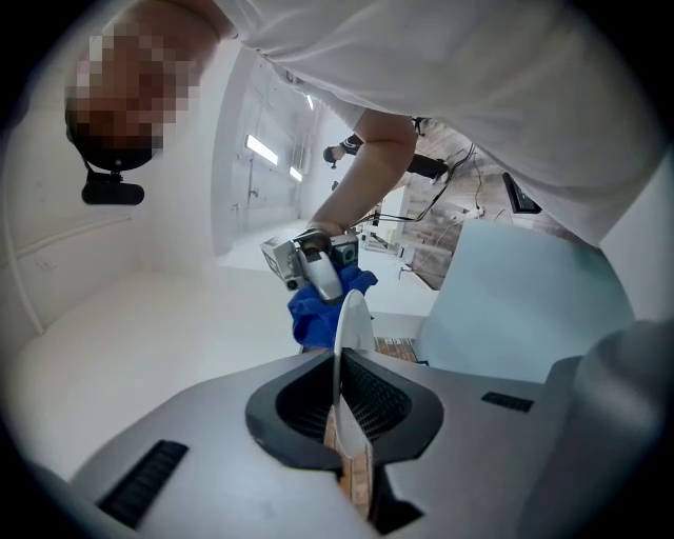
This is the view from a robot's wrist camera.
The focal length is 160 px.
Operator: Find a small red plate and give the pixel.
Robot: small red plate not visible
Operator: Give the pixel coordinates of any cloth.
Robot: [314, 313]
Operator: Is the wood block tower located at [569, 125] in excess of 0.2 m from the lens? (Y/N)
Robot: not in the image
